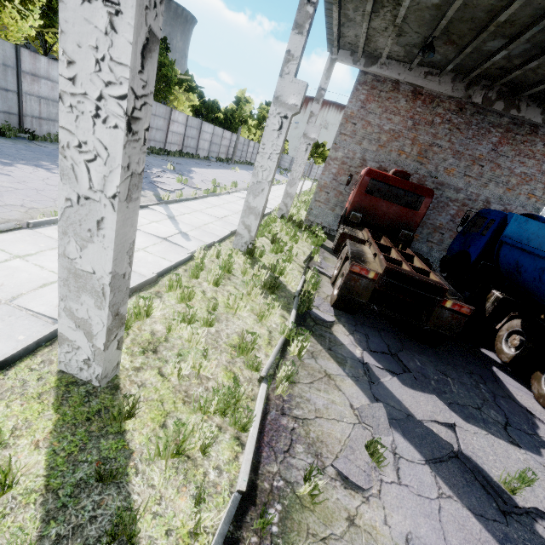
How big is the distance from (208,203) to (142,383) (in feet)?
35.0

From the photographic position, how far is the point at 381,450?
368 centimetres

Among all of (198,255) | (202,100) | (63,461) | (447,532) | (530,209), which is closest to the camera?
(63,461)

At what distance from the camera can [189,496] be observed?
256cm

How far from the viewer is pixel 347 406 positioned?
165 inches

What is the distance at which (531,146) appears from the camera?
489 inches

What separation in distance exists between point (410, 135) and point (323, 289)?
10.3m

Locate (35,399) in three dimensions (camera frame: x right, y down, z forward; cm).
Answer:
(-252, 135, 289)

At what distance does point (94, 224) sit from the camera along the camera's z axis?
249 centimetres

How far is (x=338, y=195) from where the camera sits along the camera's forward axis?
14891 mm

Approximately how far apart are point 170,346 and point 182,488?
1953 mm

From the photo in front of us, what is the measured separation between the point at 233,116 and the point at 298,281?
145 feet

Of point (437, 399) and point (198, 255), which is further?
point (198, 255)

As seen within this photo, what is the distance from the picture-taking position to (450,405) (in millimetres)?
4949

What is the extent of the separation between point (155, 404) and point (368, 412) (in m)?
3.03

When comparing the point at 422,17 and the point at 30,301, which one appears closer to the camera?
the point at 30,301

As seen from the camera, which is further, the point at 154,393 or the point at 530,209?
the point at 530,209

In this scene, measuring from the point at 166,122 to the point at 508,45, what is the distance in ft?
75.1

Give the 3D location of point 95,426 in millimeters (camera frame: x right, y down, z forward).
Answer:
(-1847, 1606, 2848)

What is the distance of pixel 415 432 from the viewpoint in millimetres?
4117

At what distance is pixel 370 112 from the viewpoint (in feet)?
43.7

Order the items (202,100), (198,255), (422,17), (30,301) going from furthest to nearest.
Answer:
(202,100) > (422,17) > (198,255) > (30,301)

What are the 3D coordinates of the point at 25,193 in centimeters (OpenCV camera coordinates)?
(-679, -217, 750)
